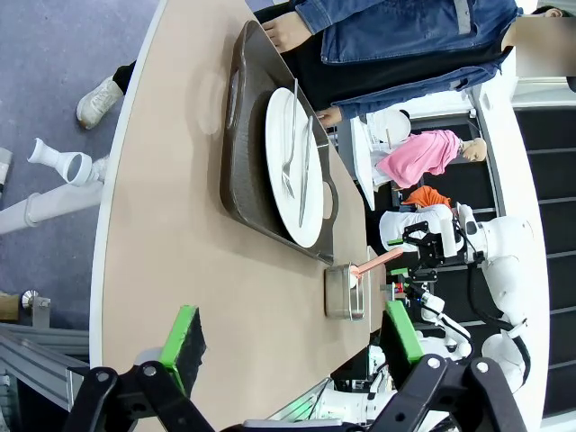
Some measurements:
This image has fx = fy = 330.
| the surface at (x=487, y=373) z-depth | 8.6 centimetres |
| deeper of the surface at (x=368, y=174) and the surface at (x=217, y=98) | the surface at (x=368, y=174) |
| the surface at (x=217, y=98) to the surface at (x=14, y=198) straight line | 89.4 centimetres |
